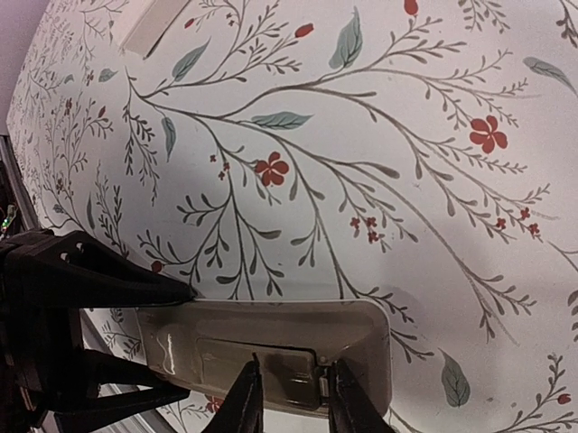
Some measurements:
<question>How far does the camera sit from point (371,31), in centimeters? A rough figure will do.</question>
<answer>About 11 cm</answer>
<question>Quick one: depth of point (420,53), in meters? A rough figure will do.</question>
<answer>About 0.10 m</answer>
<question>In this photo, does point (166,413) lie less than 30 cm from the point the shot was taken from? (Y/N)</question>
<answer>Y</answer>
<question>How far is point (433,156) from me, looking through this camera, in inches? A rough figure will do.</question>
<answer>About 4 in</answer>
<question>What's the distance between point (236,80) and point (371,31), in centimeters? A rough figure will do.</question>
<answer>About 7 cm</answer>
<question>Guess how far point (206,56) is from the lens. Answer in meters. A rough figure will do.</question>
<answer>About 0.15 m</answer>
